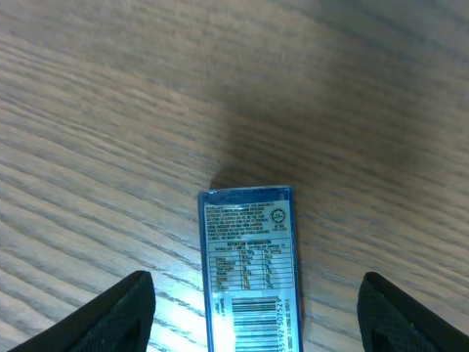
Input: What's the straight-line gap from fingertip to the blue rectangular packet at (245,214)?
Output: Around 0.037 m
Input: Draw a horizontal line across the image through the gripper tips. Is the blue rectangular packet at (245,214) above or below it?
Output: Above
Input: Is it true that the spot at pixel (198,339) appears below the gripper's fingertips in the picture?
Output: Yes
